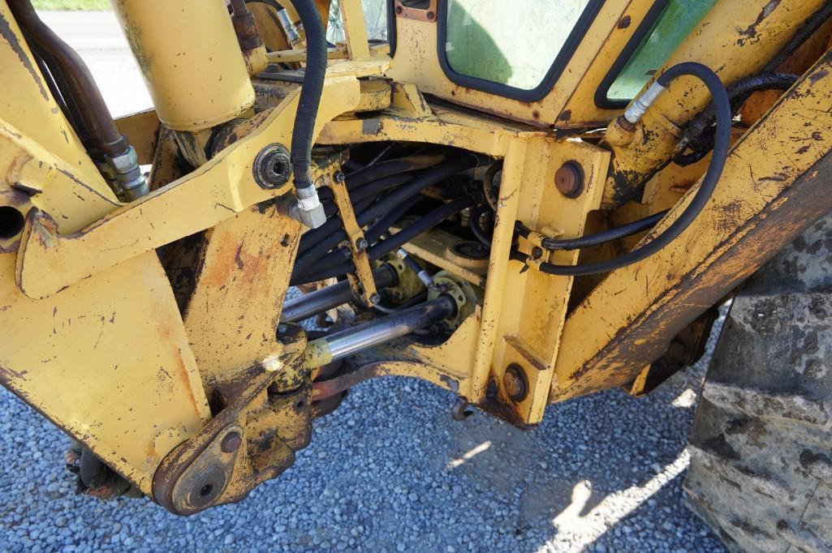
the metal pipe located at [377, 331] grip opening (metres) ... 0.05
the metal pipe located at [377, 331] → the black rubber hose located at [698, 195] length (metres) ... 0.74
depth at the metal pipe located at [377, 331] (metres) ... 1.66
